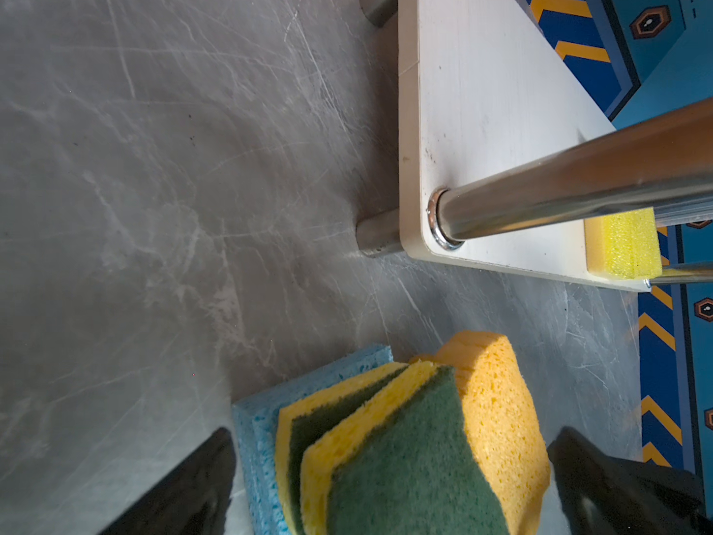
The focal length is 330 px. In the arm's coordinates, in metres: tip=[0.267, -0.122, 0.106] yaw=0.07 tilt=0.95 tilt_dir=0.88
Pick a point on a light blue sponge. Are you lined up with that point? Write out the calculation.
Light blue sponge: at (258, 429)
Going straight down, the gripper lands at: (334, 427)
Error right in the picture ~ -0.011 m
Error up in the picture ~ -0.006 m
Picture right, in the arm's axes = (cos(yaw), sin(yaw)) = (cos(0.07), sin(0.07)) = (0.998, 0.070)
Picture up, in the arm's axes = (-sin(yaw), cos(yaw)) = (-0.070, 0.998)
Move = error right * picture right + error up * picture up = -0.011 * (0.998, 0.070) + (-0.006) * (-0.070, 0.998) = (-0.011, -0.007) m
Goal = tip + move = (0.267, -0.122) + (-0.011, -0.007) = (0.256, -0.129) m
Distance to move = sqrt((-0.011)**2 + (-0.007)**2) = 0.013 m
Lined up (within 0.02 m)? 0.013 < 0.02, so yes
